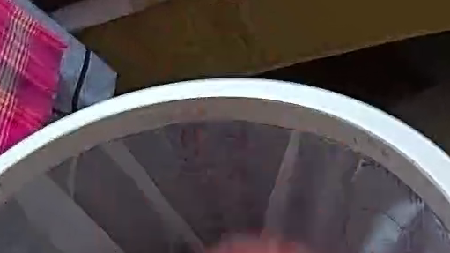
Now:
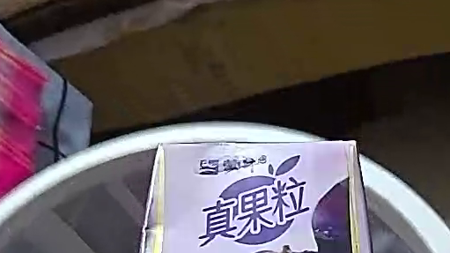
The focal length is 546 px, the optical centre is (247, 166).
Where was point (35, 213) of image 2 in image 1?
[28, 175]
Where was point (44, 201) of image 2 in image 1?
[38, 162]
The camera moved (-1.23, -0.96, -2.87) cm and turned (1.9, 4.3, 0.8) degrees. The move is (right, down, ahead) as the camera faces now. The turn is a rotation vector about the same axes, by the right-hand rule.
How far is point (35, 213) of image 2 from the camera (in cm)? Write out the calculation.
In image 1: (28, 175)
Lens distortion: too large to triangulate
Depth by eye ≈ 24.8 cm
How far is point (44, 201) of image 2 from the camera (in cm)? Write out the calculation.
In image 1: (38, 162)
Lens distortion: too large to triangulate
Depth by eye ≈ 24.9 cm
